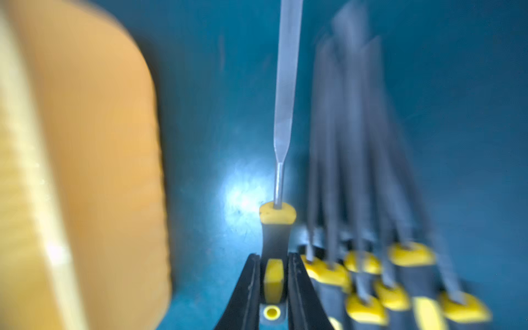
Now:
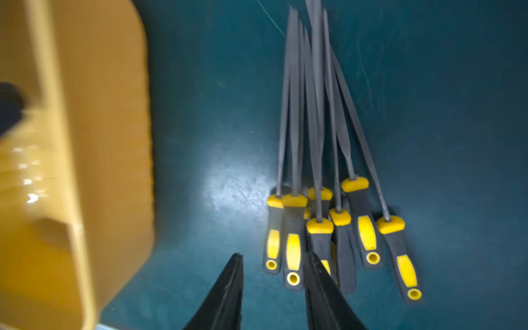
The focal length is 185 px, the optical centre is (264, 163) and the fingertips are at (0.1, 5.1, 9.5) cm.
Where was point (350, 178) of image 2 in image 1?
[404, 246]
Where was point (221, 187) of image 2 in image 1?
[241, 242]
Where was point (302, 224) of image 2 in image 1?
[341, 303]
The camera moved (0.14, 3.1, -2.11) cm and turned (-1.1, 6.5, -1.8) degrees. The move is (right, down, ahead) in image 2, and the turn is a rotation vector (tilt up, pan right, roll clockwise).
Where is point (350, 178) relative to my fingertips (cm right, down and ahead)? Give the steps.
In image 1: (404, 246)
Lens distortion: small
Corrected for the turn = (404, 246) rotated by (1.1, -6.5, 1.8) degrees = (370, 240)
Parallax in y = 240 - 178 = 62 px
Pixels from centre = 240 - 163 = 77 px
Depth = (focal length * move down - pixels from centre * move ahead) / parallax = (185 * 3.1 - 77 * (-2.11)) / 62 = (573.5 - (-162.47)) / 62 = 735.97 / 62 = 11.9 cm
Right of the camera = (x - centre x) * depth / focal length = (350 - 264) * 11.9 / 185 = 5.5 cm
Down from the camera = (y - centre y) * depth / focal length = (178 - 163) * 11.9 / 185 = 1.0 cm
Offset = (right, down, depth) - fingertips = (5.5, 1.0, 11.9) - (0.1, 5.1, 9.5) = (5.4, -4.1, 2.4) cm
Between the fingers? no
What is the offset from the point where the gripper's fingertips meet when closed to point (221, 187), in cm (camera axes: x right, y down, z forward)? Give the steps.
In image 1: (241, 242)
Lens distortion: small
Corrected for the turn = (241, 242) rotated by (1.1, -6.5, 1.8) degrees = (217, 238)
Parallax in y = 238 - 187 = 51 px
Pixels from centre = 238 - 163 = 75 px
Depth = (focal length * move down - pixels from centre * move ahead) / parallax = (185 * 3.1 - 75 * (-2.11)) / 51 = (573.5 - (-158.25)) / 51 = 731.75 / 51 = 14.3 cm
Right of the camera = (x - centre x) * depth / focal length = (221 - 264) * 14.3 / 185 = -3.3 cm
Down from the camera = (y - centre y) * depth / focal length = (187 - 163) * 14.3 / 185 = 1.9 cm
Offset = (right, down, depth) - fingertips = (-3.3, 1.9, 14.3) - (0.1, 5.1, 9.5) = (-3.4, -3.2, 4.8) cm
Between the fingers? no
